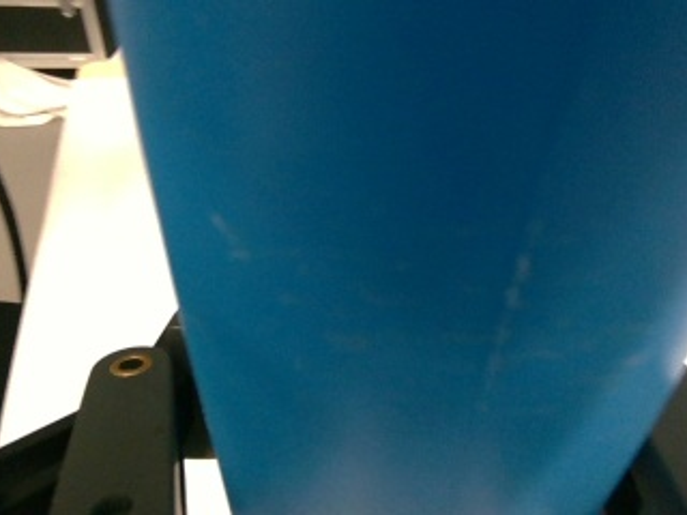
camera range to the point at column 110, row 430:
0.062 m.
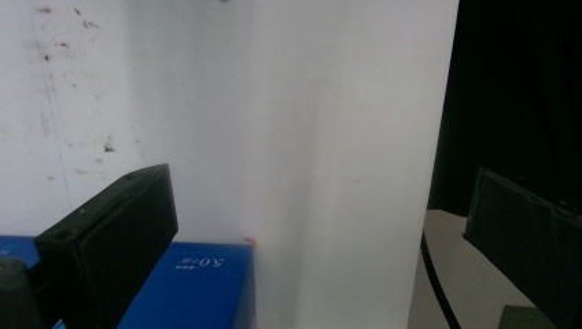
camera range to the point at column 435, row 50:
0.207 m.
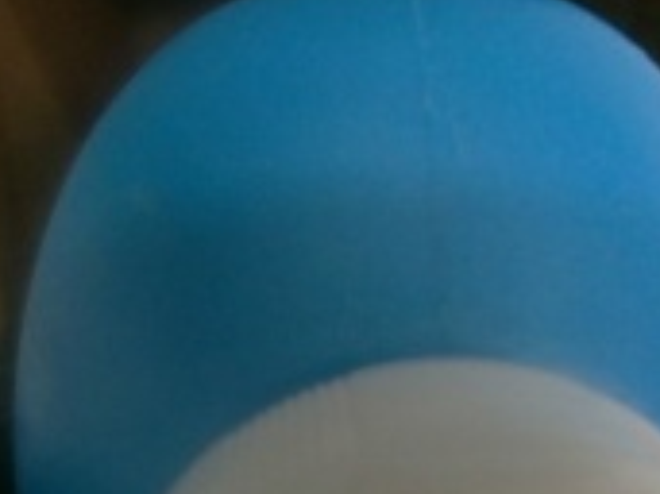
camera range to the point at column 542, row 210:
0.082 m.
